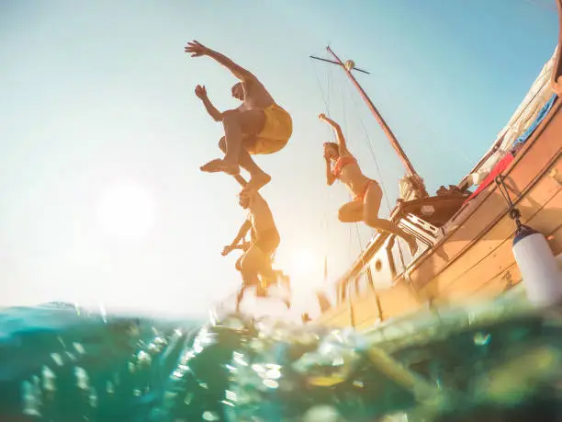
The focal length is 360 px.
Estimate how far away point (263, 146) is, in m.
2.295
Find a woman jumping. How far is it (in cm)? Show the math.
Pixel: (357, 188)
Opposite edges: (319, 116), (412, 256)
Size in pixels = √((412 - 319)² + (256 - 116)²) = 168 px
Physical size ≈ 155.0 cm
Distance = focal length · physical size / size in pixels = 360 · 155.0 / 168 = 332.1 cm
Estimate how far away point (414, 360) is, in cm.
120.2
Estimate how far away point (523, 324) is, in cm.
117.6
